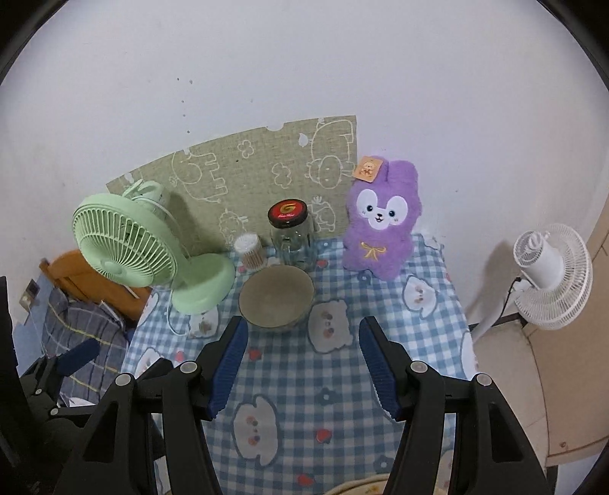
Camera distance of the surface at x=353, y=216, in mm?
411 millimetres
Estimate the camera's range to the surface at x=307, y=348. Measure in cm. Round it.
37 centimetres
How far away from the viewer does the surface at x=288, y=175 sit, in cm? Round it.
43 centimetres
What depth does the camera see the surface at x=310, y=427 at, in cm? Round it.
28 centimetres
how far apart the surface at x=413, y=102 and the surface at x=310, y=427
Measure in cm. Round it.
55 centimetres
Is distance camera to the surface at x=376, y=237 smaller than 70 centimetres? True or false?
True
